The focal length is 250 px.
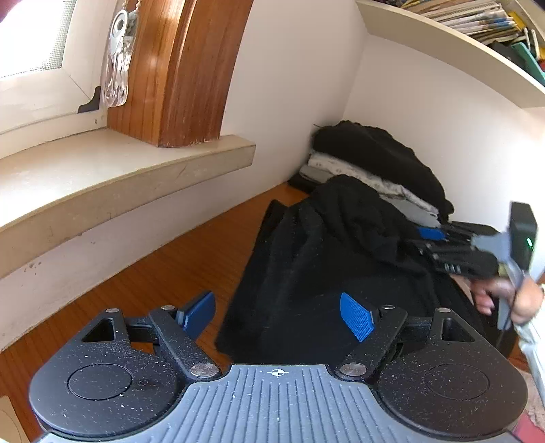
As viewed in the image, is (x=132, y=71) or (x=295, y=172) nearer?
(x=132, y=71)

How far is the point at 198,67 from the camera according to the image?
0.595 feet

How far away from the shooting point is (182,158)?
191 mm

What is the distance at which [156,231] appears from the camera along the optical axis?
0.275 metres

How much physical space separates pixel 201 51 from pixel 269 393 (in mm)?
238

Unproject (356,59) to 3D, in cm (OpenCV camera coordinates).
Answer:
(21.9, -48.6, 57.4)

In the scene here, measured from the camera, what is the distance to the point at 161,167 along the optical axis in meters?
0.173

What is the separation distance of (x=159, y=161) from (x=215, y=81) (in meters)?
0.100

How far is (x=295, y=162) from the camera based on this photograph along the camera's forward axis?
0.538 metres

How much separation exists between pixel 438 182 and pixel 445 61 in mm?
401

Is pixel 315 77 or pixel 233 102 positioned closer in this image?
pixel 233 102

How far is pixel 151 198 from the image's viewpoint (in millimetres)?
176

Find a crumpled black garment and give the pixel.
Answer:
(324, 256)

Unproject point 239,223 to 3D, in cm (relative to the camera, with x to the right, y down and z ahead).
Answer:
(-5.3, -1.3, 34.7)

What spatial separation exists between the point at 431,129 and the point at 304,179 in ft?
1.476

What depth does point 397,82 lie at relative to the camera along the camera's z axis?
23.73 inches

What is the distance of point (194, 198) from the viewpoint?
0.311 metres

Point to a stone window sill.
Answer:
(119, 177)

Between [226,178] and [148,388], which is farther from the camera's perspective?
[226,178]
